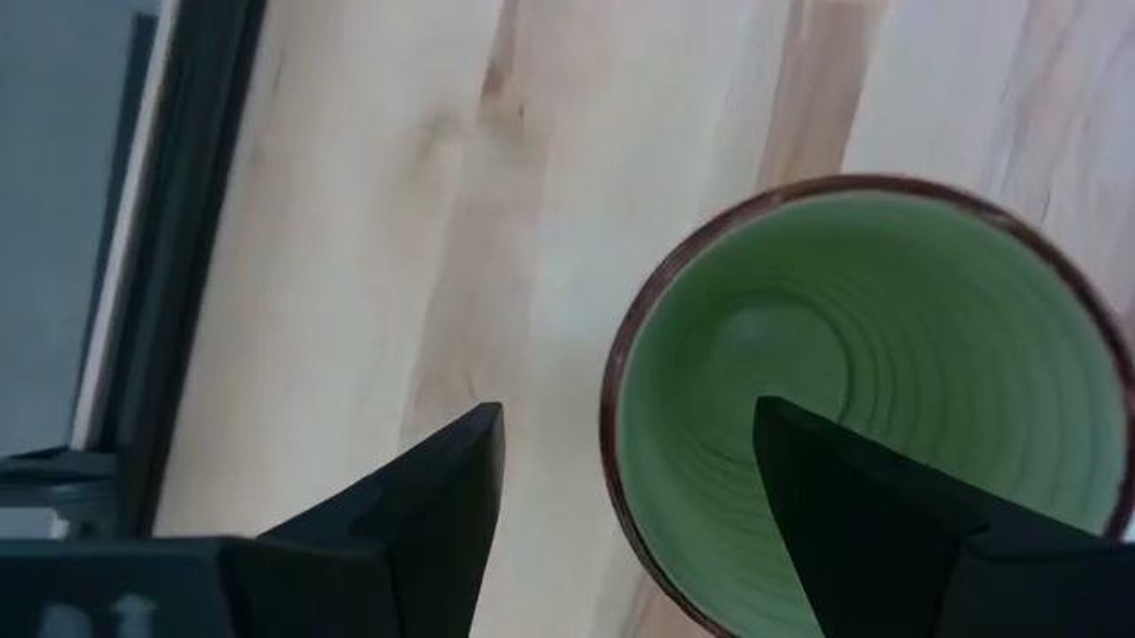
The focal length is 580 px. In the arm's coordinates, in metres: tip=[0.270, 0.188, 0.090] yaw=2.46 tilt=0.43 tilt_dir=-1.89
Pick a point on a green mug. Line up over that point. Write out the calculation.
Green mug: at (864, 298)
Going straight down, the gripper lands at: (626, 425)
Error right in the picture ≈ 0.059 m
Error up in the picture ≈ 0.027 m
Picture right, in the arm's axes = (cos(yaw), sin(yaw)) = (cos(2.46), sin(2.46)) = (-0.777, 0.630)
Picture up, in the arm's axes = (-sin(yaw), cos(yaw)) = (-0.630, -0.777)
Move = error right × picture right + error up × picture up = 0.059 × (-0.777, 0.630) + 0.027 × (-0.630, -0.777) = (-0.063, 0.016) m
New position = tip + move = (0.270, 0.188) + (-0.063, 0.016) = (0.207, 0.204) m
Distance to move = √((-0.063)² + 0.016²) = 0.065 m
Lined up before the move (within 0.02 m)? 0.065 ≥ 0.02, so no
